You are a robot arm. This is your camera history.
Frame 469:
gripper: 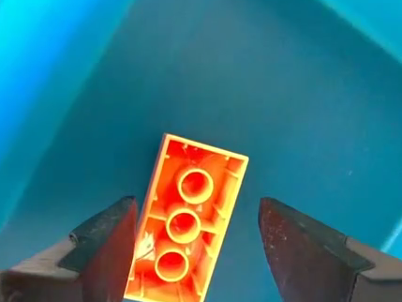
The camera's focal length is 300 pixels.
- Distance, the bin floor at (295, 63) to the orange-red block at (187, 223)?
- About 87 mm
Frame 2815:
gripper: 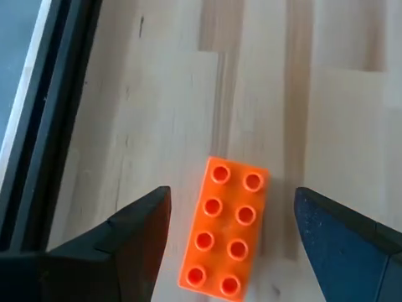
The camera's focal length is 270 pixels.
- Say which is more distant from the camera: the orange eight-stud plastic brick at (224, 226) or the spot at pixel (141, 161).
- The spot at pixel (141, 161)
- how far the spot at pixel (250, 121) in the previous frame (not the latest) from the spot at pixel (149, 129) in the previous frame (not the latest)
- About 46 mm
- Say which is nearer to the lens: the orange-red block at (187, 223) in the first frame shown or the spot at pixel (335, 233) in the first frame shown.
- The spot at pixel (335, 233) in the first frame shown
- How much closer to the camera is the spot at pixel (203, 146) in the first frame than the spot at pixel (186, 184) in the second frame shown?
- 35 mm
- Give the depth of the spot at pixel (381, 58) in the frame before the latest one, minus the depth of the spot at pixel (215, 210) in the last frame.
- 24 mm
